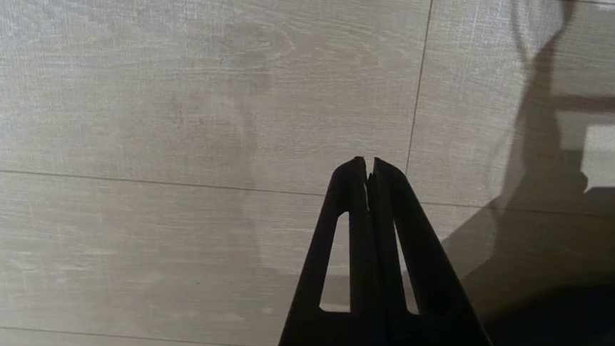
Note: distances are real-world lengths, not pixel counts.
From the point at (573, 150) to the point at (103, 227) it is 0.478 m.
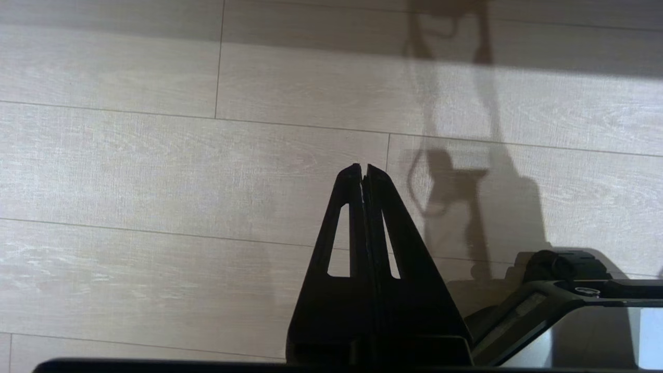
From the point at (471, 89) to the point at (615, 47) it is 0.236 m.
